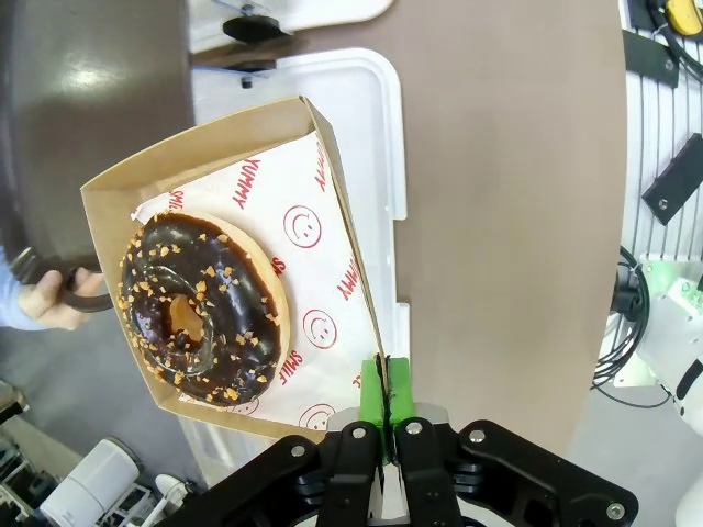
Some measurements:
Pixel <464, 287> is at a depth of 45.0cm.
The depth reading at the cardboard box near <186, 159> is 15.5cm.
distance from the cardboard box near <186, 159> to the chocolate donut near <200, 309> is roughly 6.4cm
